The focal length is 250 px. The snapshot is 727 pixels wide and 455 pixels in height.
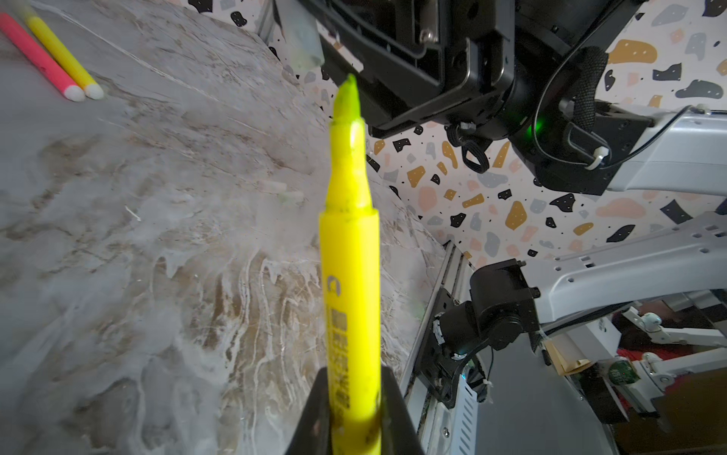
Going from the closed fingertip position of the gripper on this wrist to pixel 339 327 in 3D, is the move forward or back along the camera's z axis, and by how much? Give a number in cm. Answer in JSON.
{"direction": "back", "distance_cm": 3.4}

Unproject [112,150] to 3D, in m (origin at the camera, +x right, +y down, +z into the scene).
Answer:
(-0.246, -0.083, 0.254)

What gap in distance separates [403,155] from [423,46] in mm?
549

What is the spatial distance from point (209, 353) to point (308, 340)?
0.306 feet

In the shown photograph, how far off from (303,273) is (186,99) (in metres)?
0.29

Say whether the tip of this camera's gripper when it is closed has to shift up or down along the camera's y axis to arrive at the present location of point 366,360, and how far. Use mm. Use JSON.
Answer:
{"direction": "up", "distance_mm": 23}

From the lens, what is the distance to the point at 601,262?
298 mm

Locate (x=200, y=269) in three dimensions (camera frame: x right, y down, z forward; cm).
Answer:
(-15.1, 2.7, 24.3)

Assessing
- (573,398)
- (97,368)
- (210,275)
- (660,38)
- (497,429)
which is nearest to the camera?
(97,368)

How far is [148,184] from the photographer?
0.844 ft

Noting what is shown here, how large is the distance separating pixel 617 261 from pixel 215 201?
464 mm

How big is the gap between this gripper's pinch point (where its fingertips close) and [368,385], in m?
0.04

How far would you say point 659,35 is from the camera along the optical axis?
43.9 centimetres

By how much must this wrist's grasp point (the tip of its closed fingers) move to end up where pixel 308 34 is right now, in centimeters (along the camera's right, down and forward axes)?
(-2.4, -14.2, 2.8)

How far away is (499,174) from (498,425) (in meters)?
0.46

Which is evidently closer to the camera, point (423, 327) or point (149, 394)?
point (149, 394)

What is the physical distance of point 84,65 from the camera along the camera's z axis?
289 mm

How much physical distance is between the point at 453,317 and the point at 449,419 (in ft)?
0.41

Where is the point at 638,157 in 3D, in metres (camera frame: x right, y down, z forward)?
(0.220, -0.061, 0.202)

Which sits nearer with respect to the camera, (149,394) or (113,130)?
(149,394)

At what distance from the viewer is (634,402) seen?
0.93m

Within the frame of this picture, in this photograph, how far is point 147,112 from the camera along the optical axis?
0.31 metres

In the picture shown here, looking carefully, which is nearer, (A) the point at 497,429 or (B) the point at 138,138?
(B) the point at 138,138

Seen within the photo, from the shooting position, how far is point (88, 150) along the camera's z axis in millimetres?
240

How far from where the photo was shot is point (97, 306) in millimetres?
184

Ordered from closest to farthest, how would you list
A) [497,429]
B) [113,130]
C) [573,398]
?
[113,130] < [497,429] < [573,398]

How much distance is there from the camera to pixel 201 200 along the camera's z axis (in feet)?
0.94
